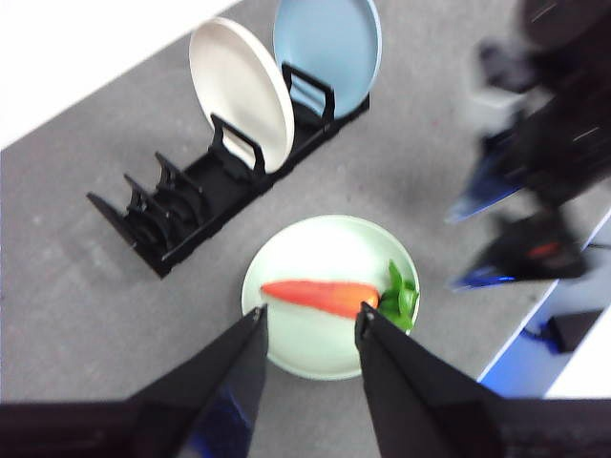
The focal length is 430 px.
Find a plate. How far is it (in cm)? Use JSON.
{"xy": [239, 83], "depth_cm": 57.9}
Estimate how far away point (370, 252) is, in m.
0.53
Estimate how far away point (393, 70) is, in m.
0.72
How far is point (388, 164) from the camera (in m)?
0.61
